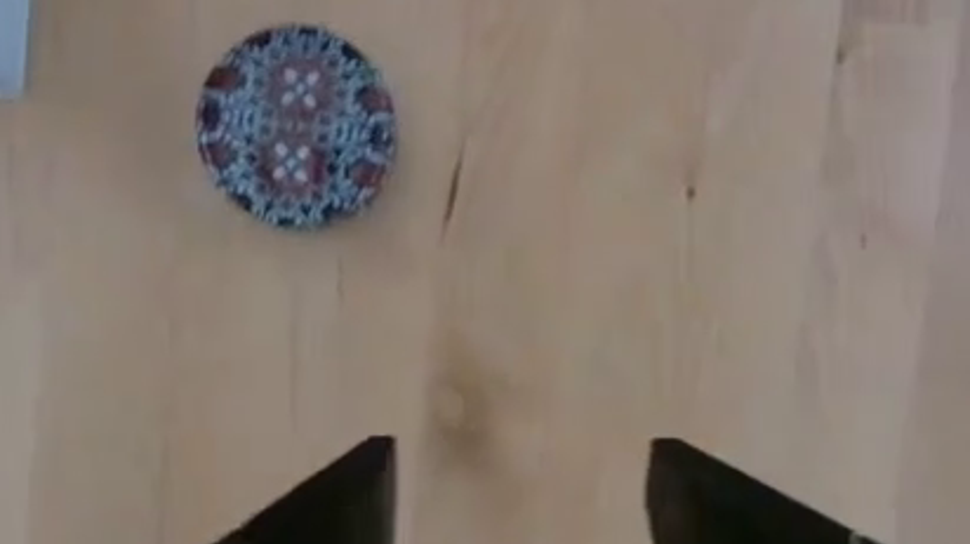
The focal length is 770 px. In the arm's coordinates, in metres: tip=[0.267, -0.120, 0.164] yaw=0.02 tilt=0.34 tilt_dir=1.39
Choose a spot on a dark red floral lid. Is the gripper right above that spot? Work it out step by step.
Dark red floral lid: pixel (293, 109)
Spot straight below the gripper: (446, 379)
Offset right in the picture ≈ -0.050 m
Offset up in the picture ≈ 0.089 m
Picture right, in the arm's axes = (cos(yaw), sin(yaw)) = (cos(0.02), sin(0.02)) = (1.000, 0.020)
Picture up, in the arm's axes = (-sin(yaw), cos(yaw)) = (-0.020, 1.000)
Move = offset right × picture right + offset up × picture up = -0.050 × (1.000, 0.020) + 0.089 × (-0.020, 1.000) = (-0.052, 0.088) m
Goal = tip + move = (0.267, -0.120) + (-0.052, 0.088) = (0.215, -0.032) m
Length of the move = √((-0.052)² + 0.088²) = 0.102 m
Lined up (within 0.02 m)? 0.102 ≥ 0.02, so no
